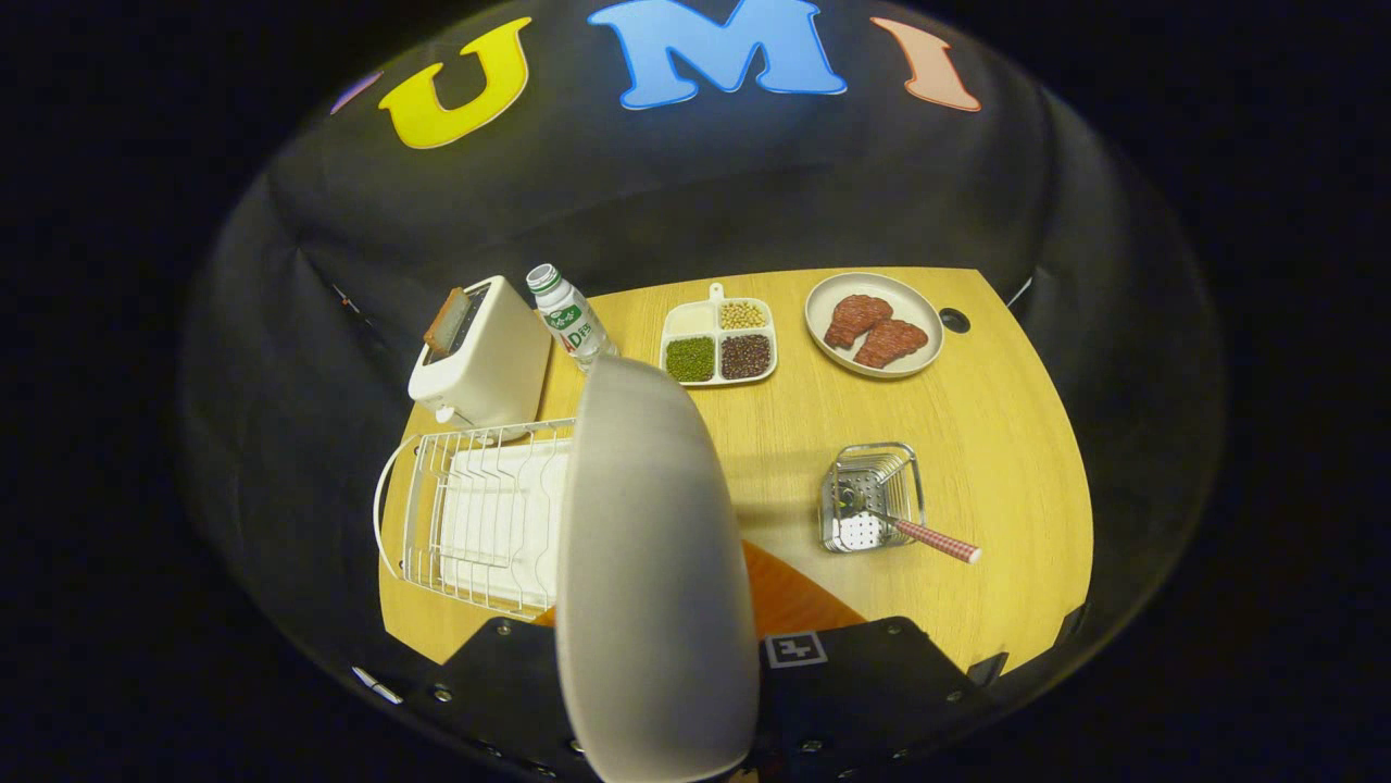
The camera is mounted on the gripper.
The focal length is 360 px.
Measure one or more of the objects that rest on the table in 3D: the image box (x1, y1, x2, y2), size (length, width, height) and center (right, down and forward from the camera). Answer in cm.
1. metal wire basket: [820, 443, 926, 552], [12.7, 11.1, 7.3], [18.0, 11.6, 29.9] cm

